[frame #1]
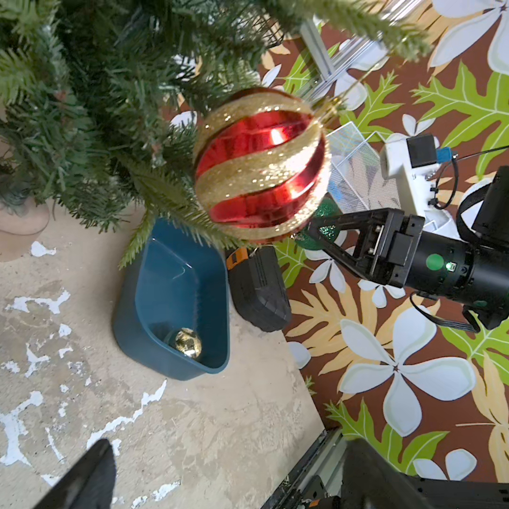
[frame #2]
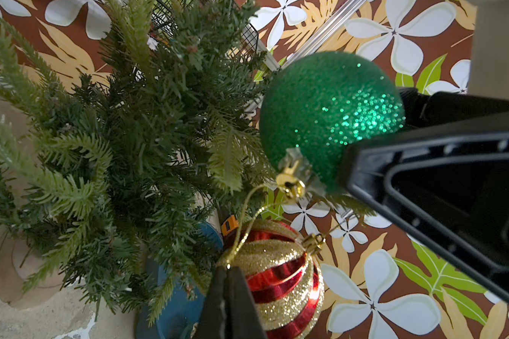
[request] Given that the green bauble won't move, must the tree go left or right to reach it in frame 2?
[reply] Right
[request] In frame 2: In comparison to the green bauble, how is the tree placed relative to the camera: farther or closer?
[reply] Farther
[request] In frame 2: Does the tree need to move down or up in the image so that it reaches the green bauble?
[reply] Up
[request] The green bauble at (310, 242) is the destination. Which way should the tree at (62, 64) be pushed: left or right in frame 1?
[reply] Right
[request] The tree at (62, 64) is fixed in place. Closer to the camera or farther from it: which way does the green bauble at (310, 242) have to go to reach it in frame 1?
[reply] Closer
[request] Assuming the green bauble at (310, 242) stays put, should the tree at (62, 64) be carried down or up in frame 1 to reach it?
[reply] Down
